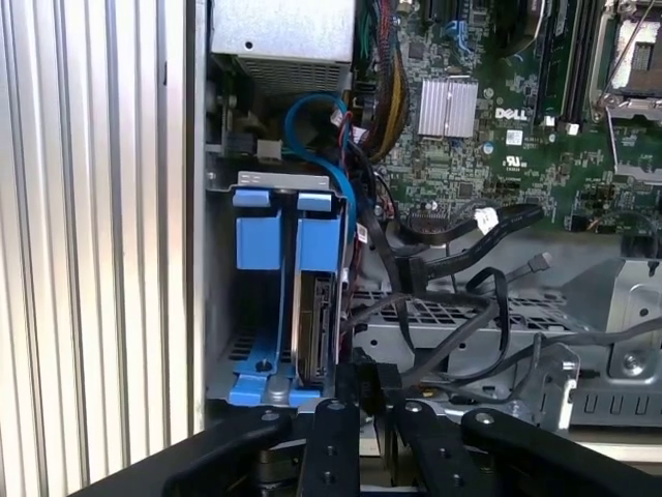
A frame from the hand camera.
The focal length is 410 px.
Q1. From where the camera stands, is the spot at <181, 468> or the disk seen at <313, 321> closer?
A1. The spot at <181, 468> sits closer.

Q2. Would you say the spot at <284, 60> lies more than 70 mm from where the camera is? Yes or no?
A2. yes

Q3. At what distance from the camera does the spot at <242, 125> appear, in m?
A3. The depth is 0.225 m.

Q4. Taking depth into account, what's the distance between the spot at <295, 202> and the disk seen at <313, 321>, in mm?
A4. Approximately 63 mm.

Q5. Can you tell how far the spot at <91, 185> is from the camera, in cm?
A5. It's 34.5 cm away.

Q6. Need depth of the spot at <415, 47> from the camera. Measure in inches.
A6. About 12.3 in.

